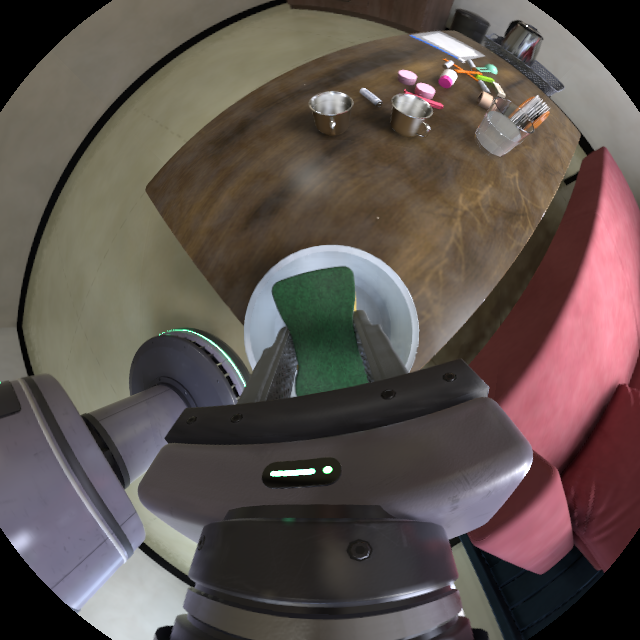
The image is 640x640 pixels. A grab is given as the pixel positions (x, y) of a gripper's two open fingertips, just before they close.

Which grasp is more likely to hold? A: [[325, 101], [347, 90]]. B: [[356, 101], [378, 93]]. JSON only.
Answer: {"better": "B", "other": "misses"}

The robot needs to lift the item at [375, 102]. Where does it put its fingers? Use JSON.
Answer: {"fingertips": [[360, 107], [382, 95]]}

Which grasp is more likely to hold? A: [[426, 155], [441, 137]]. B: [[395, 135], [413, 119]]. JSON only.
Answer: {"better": "B", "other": "misses"}

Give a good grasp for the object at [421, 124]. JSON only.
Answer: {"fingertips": [[381, 117], [432, 140]]}

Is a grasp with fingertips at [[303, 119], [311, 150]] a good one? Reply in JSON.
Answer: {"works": false, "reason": "slips"}

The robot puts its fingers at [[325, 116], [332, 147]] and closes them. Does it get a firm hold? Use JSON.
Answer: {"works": true}

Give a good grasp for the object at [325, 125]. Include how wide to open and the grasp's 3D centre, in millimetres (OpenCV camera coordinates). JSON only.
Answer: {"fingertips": [[308, 128], [355, 129]], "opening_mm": 66, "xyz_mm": [17, -271, 245]}

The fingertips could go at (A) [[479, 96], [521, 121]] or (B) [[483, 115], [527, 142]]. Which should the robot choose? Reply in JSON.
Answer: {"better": "B", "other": "slips"}

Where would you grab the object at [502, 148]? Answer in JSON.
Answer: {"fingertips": [[483, 106], [526, 144]]}

